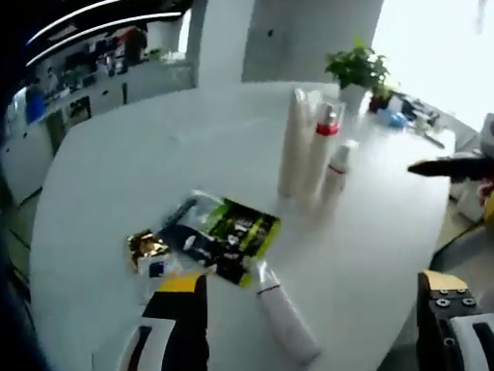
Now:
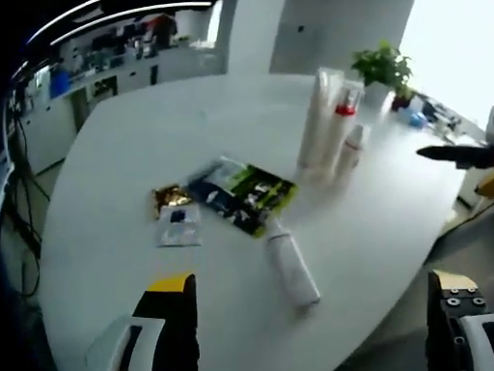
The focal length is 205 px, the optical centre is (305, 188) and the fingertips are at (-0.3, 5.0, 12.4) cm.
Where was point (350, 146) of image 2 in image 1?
[335, 170]
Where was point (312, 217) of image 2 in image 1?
[299, 255]
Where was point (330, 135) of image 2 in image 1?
[312, 158]
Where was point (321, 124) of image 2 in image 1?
[302, 146]
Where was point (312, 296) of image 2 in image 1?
[311, 351]
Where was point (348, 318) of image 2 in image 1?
[351, 362]
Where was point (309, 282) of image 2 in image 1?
[306, 338]
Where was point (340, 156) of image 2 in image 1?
[324, 180]
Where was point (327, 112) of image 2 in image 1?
[307, 133]
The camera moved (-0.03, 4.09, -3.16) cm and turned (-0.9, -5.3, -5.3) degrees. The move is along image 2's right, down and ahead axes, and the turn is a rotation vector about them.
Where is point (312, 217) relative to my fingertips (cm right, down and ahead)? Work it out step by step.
In image 1: (299, 255)
Lens distortion: small
Corrected for the turn = (299, 255) rotated by (0.9, 5.3, 5.3) degrees = (312, 252)
Parallax in y = 252 - 217 = 35 px
Pixels from centre = 252 - 188 = 64 px
Depth = (focal length · move down - pixels from centre · move ahead) / parallax = (205 · 4.09 - 64 · (-3.16)) / 35 = (838.45 - (-202.24)) / 35 = 1040.69 / 35 = 29.7 cm
Right of the camera = (x - centre x) · depth / focal length = (312 - 305) · 29.7 / 205 = 1.0 cm
Down from the camera = (y - centre y) · depth / focal length = (217 - 188) · 29.7 / 205 = 4.2 cm
From the fingertips = (right, down, depth) - fingertips = (1.0, 4.2, 29.7) - (-0.3, 5.0, 12.4) = (1.3, -0.8, 17.3) cm
Between the fingers? no
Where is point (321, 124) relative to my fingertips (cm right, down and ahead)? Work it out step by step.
In image 1: (302, 146)
Lens distortion: too large to triangulate
Depth ≈ 28.2 cm
Right of the camera ≈ 2.3 cm
Down from the camera ≈ -9.2 cm
From the fingertips = (right, down, depth) - fingertips = (2.3, -9.2, 28.2) - (-0.3, 5.0, 12.4) = (2.6, -14.2, 15.8) cm
Between the fingers? no
